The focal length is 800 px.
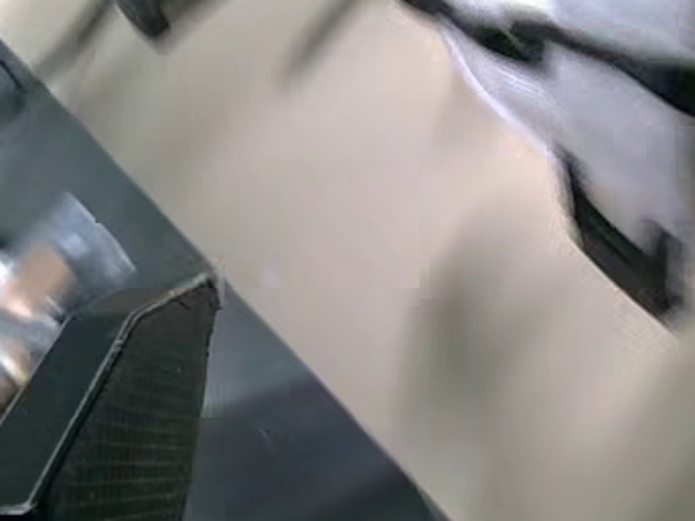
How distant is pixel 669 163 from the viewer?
0.088 metres

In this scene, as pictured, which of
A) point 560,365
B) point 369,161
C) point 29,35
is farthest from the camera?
point 29,35

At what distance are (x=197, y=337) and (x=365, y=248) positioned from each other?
8.7 cm

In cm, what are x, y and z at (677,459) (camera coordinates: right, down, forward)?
(5.3, 3.2, 12.1)

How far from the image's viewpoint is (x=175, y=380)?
0.089 metres

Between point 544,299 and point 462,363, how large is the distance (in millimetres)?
21

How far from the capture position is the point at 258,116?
0.227 metres

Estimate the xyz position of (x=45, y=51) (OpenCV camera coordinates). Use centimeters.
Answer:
(-12.2, -8.5, 33.2)

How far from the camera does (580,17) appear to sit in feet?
0.281

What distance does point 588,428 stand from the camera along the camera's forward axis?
0.437 feet

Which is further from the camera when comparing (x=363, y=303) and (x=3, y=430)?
(x=363, y=303)

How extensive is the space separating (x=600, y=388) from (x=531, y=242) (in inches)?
1.32

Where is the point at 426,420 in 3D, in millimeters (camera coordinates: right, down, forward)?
(16, 32, 156)

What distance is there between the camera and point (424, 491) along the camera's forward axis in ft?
0.496

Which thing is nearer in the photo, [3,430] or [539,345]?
[3,430]

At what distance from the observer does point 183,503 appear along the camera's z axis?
0.090 m

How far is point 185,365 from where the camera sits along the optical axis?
0.094 meters

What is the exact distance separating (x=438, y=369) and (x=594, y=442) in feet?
0.121

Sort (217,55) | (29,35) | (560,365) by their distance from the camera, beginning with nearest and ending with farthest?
(560,365)
(217,55)
(29,35)

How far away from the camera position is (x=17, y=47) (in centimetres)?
35.1

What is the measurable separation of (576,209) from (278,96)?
117mm

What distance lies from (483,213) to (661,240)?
55 mm
